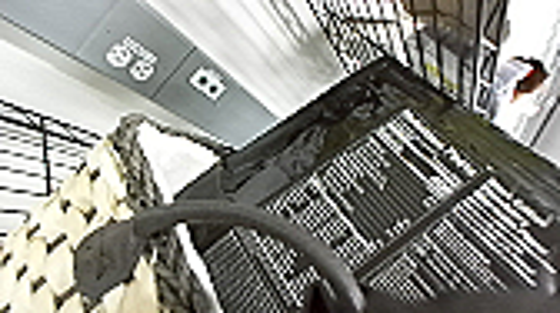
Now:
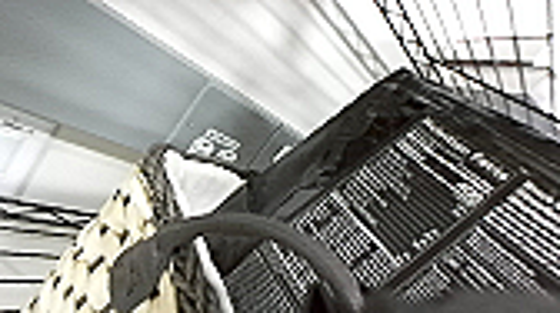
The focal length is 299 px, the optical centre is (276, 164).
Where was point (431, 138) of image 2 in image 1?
[409, 129]
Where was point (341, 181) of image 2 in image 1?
[321, 166]
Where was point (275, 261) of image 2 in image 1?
[251, 244]
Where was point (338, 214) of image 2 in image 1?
[315, 199]
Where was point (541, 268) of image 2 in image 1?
[496, 257]
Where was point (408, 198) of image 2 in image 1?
[384, 187]
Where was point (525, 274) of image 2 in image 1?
[481, 263]
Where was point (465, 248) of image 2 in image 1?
[432, 237]
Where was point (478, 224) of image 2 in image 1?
[445, 216]
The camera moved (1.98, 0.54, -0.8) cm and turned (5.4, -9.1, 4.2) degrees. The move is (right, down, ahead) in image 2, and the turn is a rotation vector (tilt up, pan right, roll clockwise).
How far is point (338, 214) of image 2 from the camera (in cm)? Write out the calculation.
In image 1: (315, 199)
Lens distortion: small
Corrected for the turn = (315, 199) rotated by (-5.4, 9.1, -4.2) degrees = (369, 225)
Parallax in x = 369 - 338 = 31 px
Pixels from centre = 369 - 276 = 93 px
Depth = (focal length * move right - pixels from centre * move ahead) / parallax = (299 * 1.98 - 93 * (-0.8)) / 31 = (592.02 - (-74.4)) / 31 = 666.42 / 31 = 21.5 cm
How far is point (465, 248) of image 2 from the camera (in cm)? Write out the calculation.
In image 1: (432, 237)
Lens distortion: small
Corrected for the turn = (432, 237) rotated by (-5.4, 9.1, -4.2) degrees = (511, 262)
Parallax in x = 511 - 465 = 46 px
Pixels from centre = 511 - 276 = 235 px
Depth = (focal length * move right - pixels from centre * move ahead) / parallax = (299 * 1.98 - 235 * (-0.8)) / 46 = (592.02 - (-188)) / 46 = 780.02 / 46 = 17.0 cm
